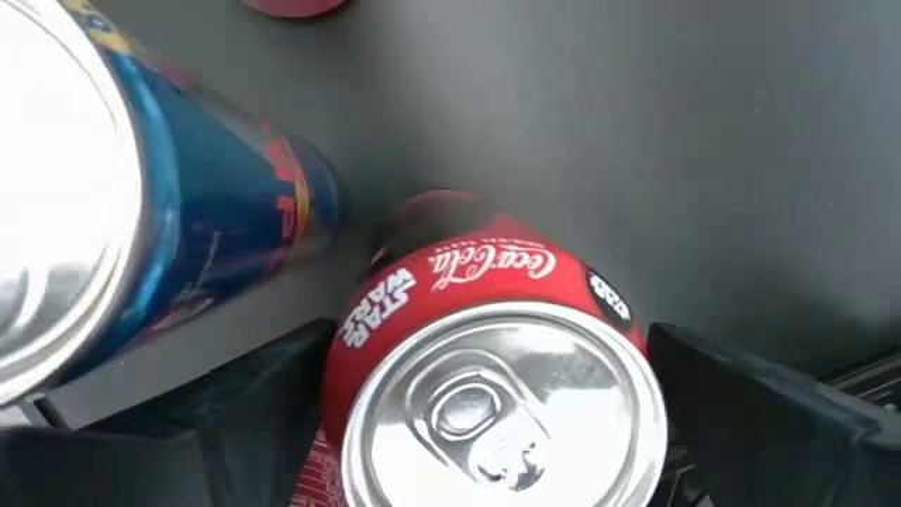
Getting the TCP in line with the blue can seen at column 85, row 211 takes 5.4 cm to the left and 4.2 cm up.
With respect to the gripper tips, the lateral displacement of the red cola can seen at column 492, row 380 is 0.3 cm to the left.
